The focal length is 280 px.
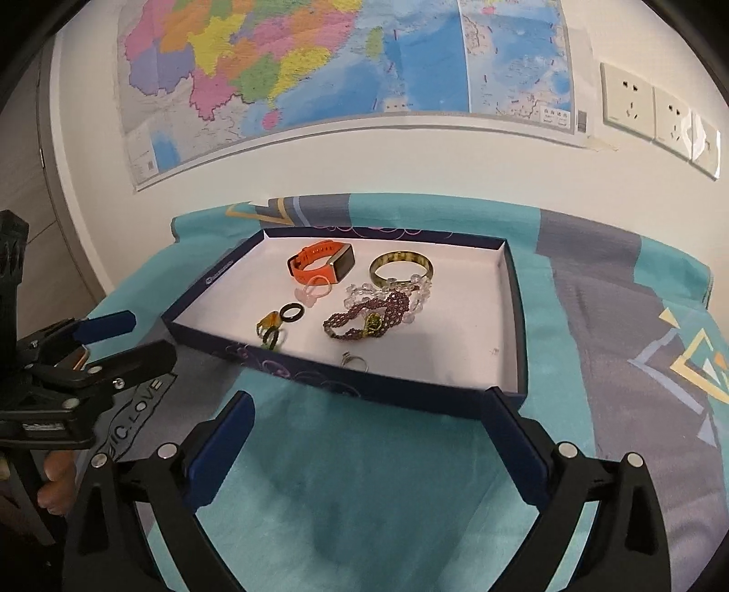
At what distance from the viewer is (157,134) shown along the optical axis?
378mm

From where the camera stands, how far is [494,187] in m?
0.299

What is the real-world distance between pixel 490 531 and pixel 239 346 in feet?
0.630

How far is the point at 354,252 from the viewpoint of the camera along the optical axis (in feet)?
1.001

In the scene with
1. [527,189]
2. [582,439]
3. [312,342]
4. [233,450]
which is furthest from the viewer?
[527,189]

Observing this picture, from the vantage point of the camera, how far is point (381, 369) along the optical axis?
187mm

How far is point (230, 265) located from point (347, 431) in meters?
0.241

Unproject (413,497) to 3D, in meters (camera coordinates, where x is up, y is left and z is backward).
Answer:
(-0.094, -0.025, -0.120)

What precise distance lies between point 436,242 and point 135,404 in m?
0.333

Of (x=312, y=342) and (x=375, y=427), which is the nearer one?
(x=375, y=427)

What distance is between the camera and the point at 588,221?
263 mm

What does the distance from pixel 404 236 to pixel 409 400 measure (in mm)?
189

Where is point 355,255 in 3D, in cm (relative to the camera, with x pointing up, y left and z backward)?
(6.5, 1.2, -30.2)

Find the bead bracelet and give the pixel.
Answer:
[367,317]

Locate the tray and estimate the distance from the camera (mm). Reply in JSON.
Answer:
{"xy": [410, 392], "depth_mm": 147}

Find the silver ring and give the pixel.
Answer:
(354, 361)

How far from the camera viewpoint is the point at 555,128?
8.60 inches

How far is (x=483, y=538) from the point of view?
0.312ft

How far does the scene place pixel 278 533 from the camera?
4.24 inches

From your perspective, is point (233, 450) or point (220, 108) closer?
point (233, 450)
